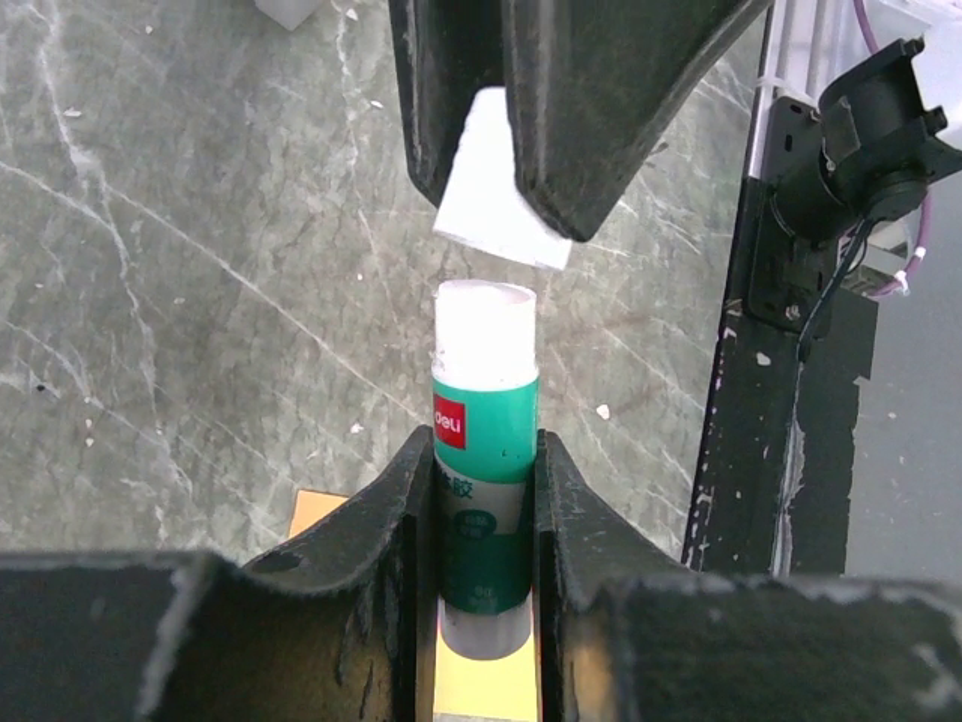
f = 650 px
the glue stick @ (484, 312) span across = 16 millimeters
